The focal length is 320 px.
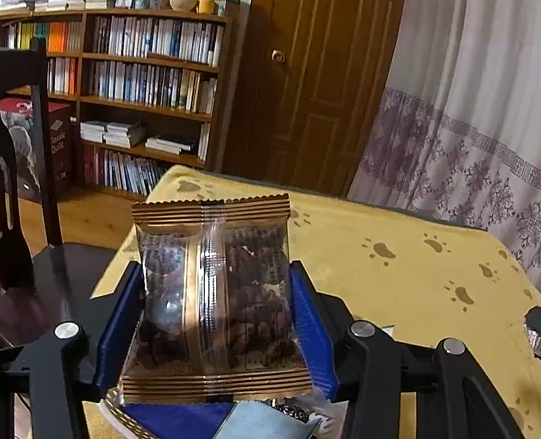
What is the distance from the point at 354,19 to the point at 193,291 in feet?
6.04

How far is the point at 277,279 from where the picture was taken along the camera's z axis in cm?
11.2

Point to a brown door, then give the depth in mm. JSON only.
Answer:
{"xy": [327, 45], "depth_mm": 1561}

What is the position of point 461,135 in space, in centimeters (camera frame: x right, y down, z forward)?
(77.0, -30.2, 107.6)

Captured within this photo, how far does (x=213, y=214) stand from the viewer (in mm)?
124

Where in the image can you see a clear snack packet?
(217, 315)

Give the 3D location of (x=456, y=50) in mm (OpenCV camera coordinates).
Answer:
(845, -682, 1074)

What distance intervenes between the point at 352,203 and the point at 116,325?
1.934 feet

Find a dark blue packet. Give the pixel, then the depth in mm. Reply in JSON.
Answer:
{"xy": [180, 423], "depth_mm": 160}

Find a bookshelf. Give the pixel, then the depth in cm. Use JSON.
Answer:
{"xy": [133, 81], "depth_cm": 151.9}

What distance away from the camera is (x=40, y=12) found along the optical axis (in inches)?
47.45

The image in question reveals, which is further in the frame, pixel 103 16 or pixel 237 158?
pixel 237 158

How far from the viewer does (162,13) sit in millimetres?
1283

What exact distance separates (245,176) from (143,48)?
0.97m

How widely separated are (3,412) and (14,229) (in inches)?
28.31

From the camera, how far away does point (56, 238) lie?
72.8 centimetres

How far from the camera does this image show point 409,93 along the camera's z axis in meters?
1.34

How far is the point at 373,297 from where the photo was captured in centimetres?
41.4

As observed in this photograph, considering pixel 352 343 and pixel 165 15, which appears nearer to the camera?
pixel 352 343

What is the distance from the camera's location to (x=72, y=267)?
2.207 ft

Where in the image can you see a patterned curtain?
[518, 107]

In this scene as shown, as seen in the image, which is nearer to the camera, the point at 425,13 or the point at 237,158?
the point at 425,13
